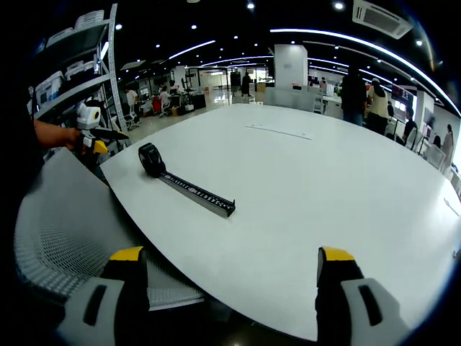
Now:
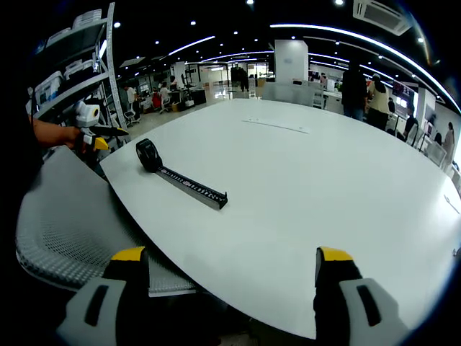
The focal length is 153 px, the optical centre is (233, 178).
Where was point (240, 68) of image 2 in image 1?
[239, 72]
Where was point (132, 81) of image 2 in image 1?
[132, 84]
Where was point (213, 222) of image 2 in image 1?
[221, 230]
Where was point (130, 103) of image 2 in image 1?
[130, 106]
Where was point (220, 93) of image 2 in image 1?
[219, 97]
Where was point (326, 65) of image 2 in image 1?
[325, 69]
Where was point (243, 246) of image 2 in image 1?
[253, 253]
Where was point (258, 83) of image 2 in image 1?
[257, 88]
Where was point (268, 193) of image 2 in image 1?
[275, 200]
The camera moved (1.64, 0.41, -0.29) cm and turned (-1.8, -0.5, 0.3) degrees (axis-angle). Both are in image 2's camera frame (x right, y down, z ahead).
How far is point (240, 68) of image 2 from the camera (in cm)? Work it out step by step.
Match in image 1: (239, 72)
Lens distortion: too large to triangulate
Estimated depth ≈ 475.0 cm
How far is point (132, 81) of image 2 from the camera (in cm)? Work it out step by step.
Match in image 1: (132, 84)
Lens distortion: too large to triangulate
Estimated depth ≈ 437.1 cm
